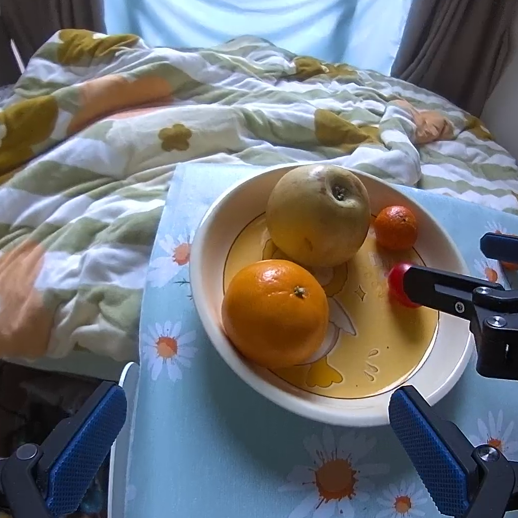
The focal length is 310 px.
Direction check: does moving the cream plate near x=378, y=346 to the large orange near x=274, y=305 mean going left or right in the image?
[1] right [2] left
[2]

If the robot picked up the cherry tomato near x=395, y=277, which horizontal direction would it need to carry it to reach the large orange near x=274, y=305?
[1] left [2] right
[1]

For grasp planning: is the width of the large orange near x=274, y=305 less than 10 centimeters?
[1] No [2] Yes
[2]

